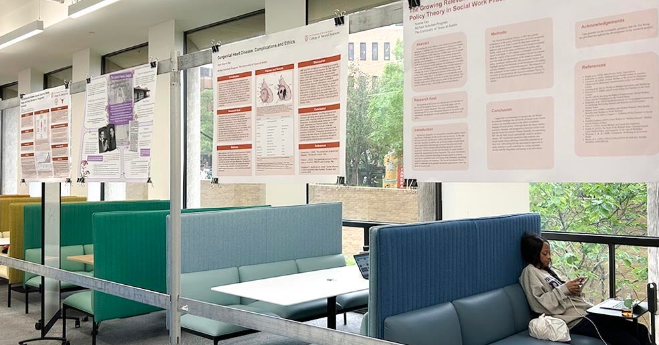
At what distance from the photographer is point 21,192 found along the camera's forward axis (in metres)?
12.4

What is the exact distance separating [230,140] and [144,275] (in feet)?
10.4

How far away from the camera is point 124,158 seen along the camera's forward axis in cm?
282

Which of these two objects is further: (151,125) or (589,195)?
(589,195)

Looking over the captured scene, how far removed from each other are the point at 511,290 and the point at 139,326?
350 cm

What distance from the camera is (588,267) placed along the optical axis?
180 inches

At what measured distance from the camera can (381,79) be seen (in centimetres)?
610

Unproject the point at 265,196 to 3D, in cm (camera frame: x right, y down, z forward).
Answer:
(-78, 29, 723)

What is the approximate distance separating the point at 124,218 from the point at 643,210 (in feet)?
13.3

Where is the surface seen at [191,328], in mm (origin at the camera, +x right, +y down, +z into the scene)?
(-974, 1101, 4232)

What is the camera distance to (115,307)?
4884 mm

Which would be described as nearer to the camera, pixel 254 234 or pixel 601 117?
pixel 601 117

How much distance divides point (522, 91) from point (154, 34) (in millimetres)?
7793

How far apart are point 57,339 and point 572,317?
4.02 m

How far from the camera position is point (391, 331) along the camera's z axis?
294 centimetres

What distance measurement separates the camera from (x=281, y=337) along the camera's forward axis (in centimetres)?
531

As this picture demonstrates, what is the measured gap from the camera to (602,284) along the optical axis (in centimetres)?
449

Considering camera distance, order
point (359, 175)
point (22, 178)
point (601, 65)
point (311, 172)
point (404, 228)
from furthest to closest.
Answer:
point (359, 175)
point (22, 178)
point (404, 228)
point (311, 172)
point (601, 65)

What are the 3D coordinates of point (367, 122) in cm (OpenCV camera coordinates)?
(40, -52, 624)

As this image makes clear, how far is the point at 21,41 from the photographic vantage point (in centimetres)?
957

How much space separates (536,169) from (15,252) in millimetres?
6297

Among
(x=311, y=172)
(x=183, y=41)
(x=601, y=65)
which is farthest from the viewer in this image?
(x=183, y=41)
